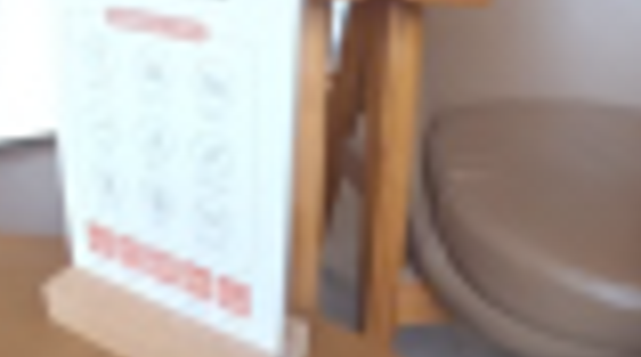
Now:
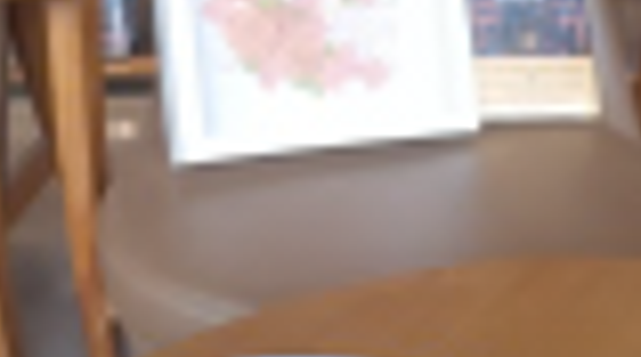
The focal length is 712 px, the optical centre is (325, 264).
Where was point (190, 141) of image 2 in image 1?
out of view
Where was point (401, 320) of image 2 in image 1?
out of view
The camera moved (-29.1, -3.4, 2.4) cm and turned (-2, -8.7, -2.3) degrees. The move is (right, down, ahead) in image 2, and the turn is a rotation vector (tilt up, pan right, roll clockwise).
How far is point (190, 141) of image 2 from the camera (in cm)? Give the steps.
Same point in image 1: out of view, so can't triangulate
Depth: about 56.1 cm
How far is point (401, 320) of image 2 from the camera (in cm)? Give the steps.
Same point in image 1: out of view, so can't triangulate
Depth: about 29.9 cm
